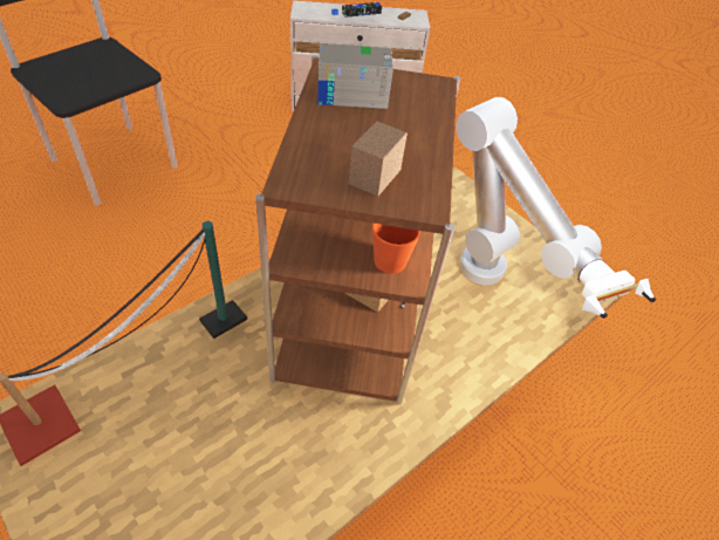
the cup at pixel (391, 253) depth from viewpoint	88.8 cm
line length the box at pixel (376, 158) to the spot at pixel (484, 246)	62.7 cm
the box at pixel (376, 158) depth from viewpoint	76.3 cm
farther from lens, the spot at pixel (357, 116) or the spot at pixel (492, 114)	The spot at pixel (492, 114)
